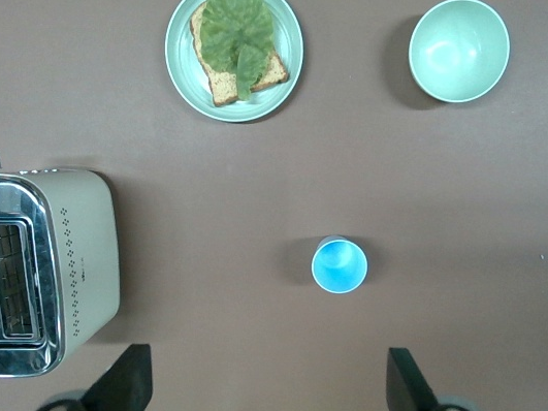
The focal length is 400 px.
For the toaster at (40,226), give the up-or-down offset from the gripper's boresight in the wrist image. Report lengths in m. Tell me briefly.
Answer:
Estimate: 0.026 meters up.
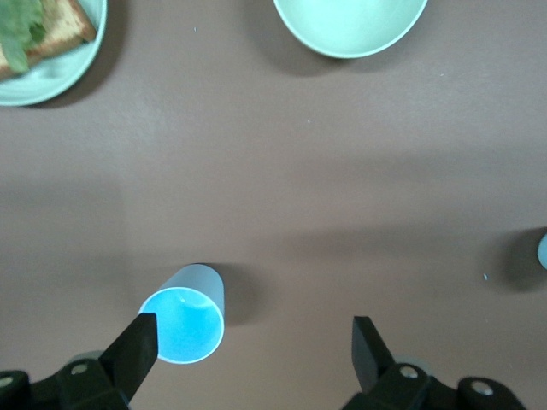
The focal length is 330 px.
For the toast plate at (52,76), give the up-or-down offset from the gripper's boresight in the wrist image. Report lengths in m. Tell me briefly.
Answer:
Estimate: 0.176 meters up.
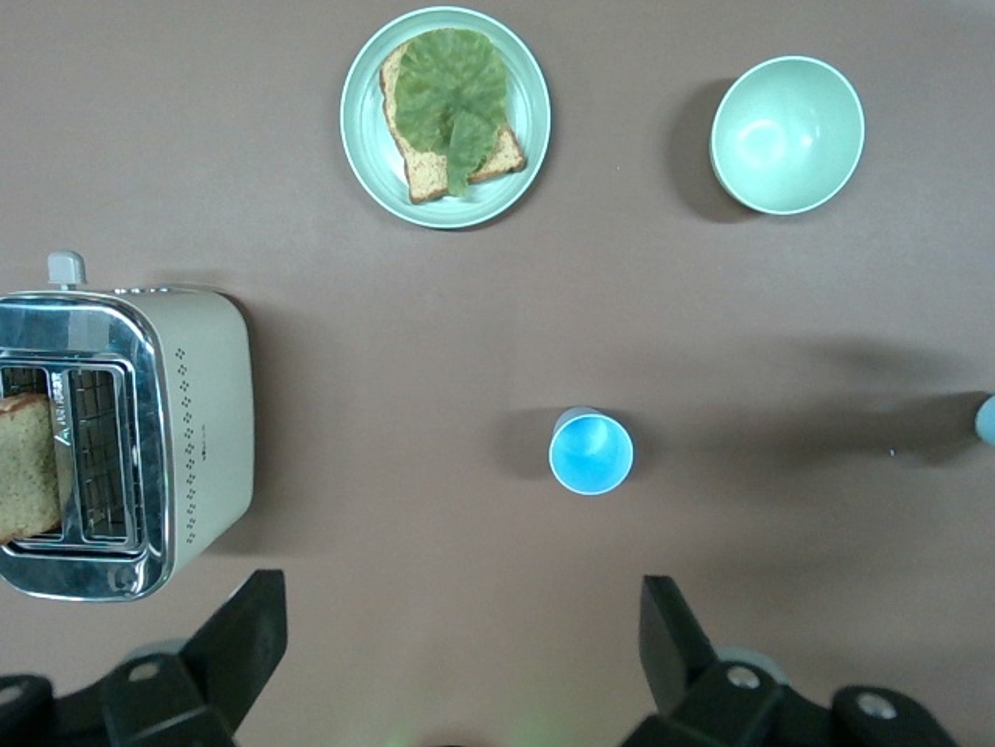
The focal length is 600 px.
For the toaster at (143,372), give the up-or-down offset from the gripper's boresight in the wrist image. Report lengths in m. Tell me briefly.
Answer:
Estimate: 0.042 meters up.
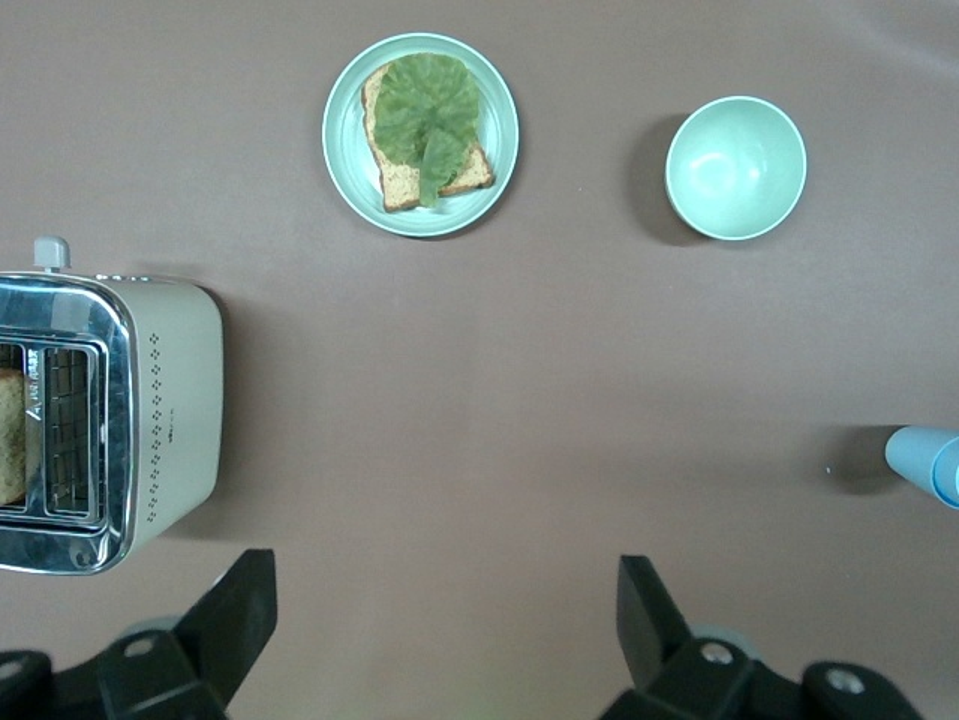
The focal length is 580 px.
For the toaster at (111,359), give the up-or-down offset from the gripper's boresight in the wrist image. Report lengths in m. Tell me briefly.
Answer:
Estimate: 0.042 meters up.
